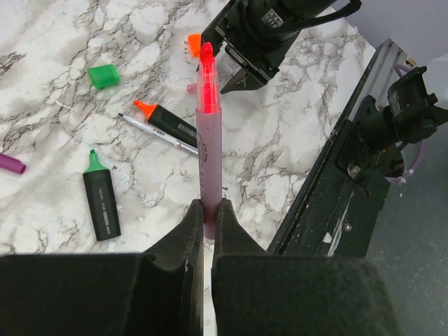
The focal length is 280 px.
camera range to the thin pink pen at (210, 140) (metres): 0.12
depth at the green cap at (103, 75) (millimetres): 332
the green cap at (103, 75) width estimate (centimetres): 3
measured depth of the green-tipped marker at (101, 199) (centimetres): 29
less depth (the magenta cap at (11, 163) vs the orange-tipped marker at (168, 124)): magenta cap
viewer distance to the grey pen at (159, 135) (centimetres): 34
